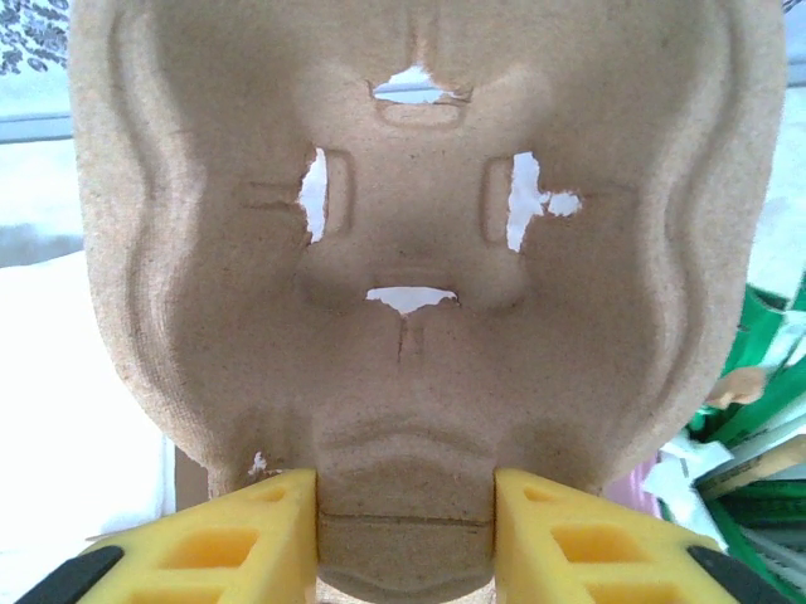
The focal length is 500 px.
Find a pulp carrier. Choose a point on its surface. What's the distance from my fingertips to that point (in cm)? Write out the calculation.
Where the fingertips would meet: at (406, 494), depth ≈ 9.3 cm
Pulp carrier: at (403, 252), depth ≈ 10.1 cm
Ahead = object depth - fingertip depth = 10.1 - 9.3 = 0.8 cm
Right of the fingertips ≈ -0.1 cm
Down from the fingertips ≈ -4.6 cm
Straight-line distance = √(ahead² + right² + down²) = √(0.8² + (-0.1)² + (-4.6)²) = 4.7 cm
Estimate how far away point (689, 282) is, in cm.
7.7
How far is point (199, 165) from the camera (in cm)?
7.6
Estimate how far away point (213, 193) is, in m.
0.079
